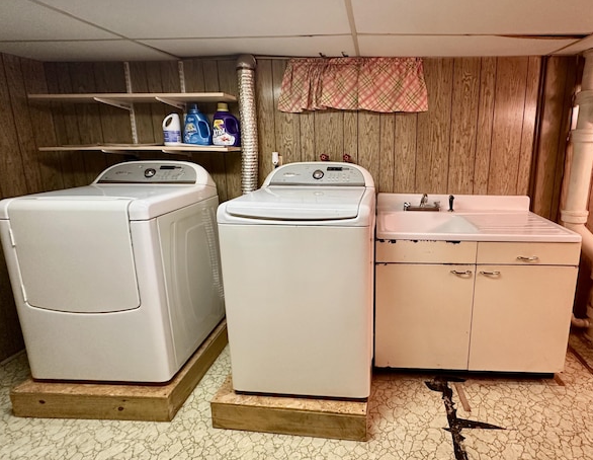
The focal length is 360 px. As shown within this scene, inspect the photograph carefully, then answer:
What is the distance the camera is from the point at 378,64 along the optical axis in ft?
7.24

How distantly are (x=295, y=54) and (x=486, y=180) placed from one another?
144 centimetres

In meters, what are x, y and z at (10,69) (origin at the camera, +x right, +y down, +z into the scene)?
(-1.71, -0.96, 2.20)

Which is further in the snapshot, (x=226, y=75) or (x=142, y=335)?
(x=226, y=75)

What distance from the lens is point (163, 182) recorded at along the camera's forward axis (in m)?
2.21

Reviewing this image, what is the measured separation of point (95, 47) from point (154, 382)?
5.95 ft

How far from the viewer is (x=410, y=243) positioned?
1793mm

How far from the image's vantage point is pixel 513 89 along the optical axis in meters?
2.15

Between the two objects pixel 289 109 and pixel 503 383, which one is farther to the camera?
pixel 289 109

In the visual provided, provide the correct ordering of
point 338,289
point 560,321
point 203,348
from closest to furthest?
point 338,289 < point 560,321 < point 203,348

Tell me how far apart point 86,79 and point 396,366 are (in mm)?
2661

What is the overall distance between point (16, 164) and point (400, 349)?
99.2 inches

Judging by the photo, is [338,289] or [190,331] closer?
[338,289]

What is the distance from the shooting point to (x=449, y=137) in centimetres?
226

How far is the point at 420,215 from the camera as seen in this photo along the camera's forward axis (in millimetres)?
2243

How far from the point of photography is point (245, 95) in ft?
7.24

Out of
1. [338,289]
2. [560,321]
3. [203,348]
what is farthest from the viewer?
[203,348]

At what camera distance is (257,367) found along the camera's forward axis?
1663 millimetres

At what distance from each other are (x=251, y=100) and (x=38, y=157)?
1.46 metres

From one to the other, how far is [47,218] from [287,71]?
1554mm

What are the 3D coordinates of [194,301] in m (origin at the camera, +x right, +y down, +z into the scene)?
(-0.55, 0.39, 2.00)

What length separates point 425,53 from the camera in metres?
2.07

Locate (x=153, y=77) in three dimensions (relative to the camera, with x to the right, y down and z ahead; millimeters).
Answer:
(-936, -999, 2385)
